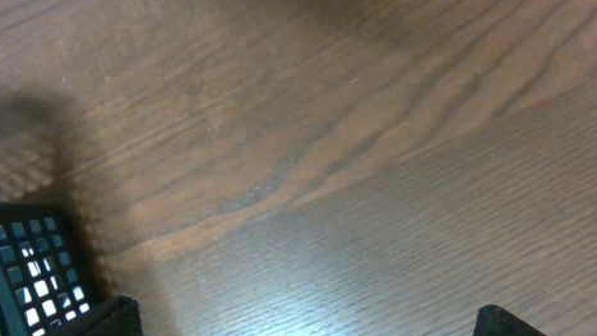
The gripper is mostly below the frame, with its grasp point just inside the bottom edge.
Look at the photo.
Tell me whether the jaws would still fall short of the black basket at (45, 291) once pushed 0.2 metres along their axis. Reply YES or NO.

NO.

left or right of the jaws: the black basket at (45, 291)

Left.

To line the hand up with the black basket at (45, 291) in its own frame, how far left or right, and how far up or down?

Left 0.151 metres and down 0.086 metres.

